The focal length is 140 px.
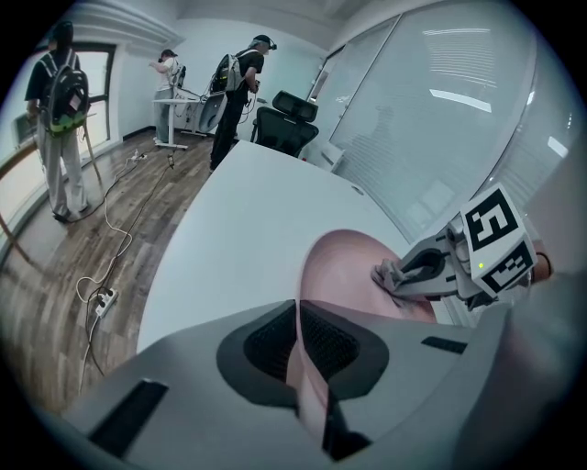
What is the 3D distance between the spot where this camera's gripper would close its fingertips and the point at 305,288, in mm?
28

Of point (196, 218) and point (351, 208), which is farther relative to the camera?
point (351, 208)

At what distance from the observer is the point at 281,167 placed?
0.369 m

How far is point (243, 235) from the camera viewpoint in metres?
0.164

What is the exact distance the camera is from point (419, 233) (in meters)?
0.390

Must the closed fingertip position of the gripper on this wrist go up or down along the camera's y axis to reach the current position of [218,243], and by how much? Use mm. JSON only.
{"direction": "up", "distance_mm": 43}

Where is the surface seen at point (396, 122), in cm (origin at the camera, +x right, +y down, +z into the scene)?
(49.9, -55.3, 48.3)

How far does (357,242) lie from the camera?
7.68 inches

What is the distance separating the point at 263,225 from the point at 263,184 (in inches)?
4.71

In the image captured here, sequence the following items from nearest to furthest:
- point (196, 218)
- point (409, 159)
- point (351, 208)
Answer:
point (196, 218), point (351, 208), point (409, 159)

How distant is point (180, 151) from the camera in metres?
1.598

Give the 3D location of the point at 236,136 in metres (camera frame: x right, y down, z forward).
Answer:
(-1.223, -2.009, 2.375)

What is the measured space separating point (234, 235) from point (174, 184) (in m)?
1.635

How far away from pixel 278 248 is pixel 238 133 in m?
3.204

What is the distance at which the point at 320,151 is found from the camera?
112.2 centimetres

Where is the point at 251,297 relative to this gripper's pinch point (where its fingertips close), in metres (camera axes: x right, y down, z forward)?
(-0.049, 0.007, 0.010)

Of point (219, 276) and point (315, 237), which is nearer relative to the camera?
point (219, 276)

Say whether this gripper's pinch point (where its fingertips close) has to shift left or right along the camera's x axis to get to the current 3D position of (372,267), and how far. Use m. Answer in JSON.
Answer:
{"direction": "right", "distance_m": 0.109}

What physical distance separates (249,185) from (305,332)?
0.792 feet

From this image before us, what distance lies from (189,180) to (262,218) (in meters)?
1.673

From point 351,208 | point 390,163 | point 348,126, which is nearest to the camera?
point 351,208

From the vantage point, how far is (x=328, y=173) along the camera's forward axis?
21.22 inches

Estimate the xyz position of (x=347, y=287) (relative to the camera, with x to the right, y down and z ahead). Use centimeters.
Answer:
(6.4, 6.7, 16.1)

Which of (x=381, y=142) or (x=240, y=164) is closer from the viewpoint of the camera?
(x=240, y=164)

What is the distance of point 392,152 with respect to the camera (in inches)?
20.44

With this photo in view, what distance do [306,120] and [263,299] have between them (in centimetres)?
119.4

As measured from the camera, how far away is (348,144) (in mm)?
812
